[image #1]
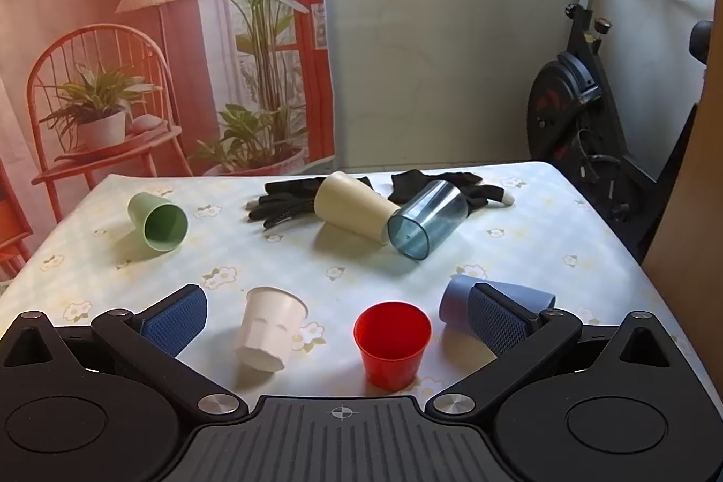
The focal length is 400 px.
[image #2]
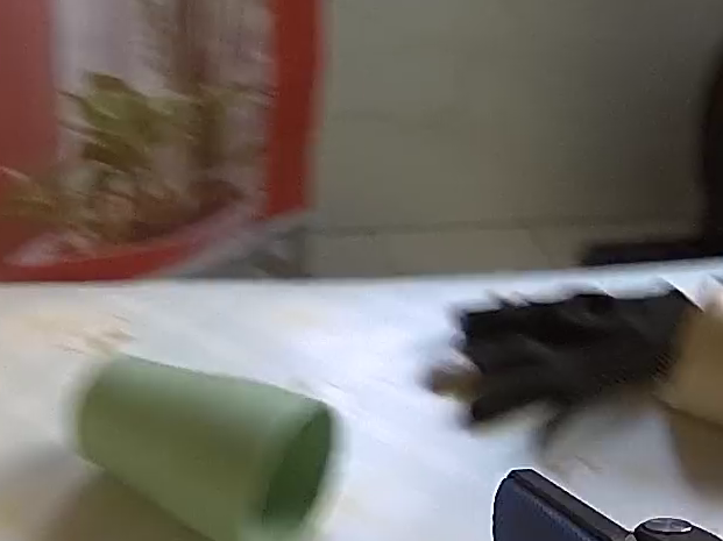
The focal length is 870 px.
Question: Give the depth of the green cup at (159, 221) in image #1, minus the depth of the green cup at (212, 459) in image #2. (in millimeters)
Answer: 205 millimetres.

